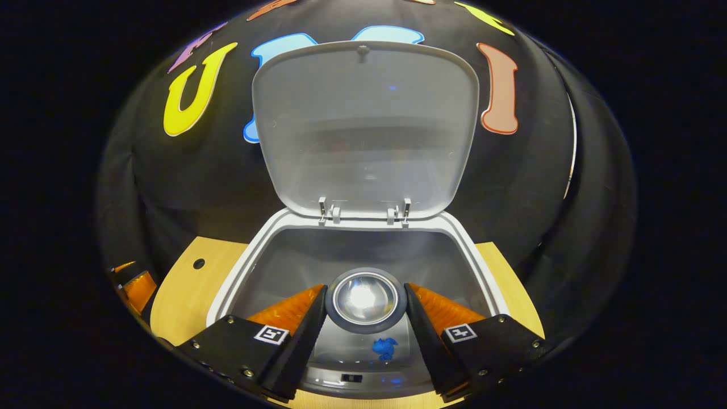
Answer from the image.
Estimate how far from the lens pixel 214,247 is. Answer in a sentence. The camera is 49.8 cm from pixel 214,247.
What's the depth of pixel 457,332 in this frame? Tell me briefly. 6.2 cm.
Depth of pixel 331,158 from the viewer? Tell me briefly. About 16.7 cm from the camera.
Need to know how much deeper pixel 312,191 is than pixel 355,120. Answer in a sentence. I'd say 5.6 cm.
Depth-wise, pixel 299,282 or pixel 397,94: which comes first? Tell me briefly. Looks like pixel 397,94.
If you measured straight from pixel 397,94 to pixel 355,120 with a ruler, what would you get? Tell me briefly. About 4.5 cm.
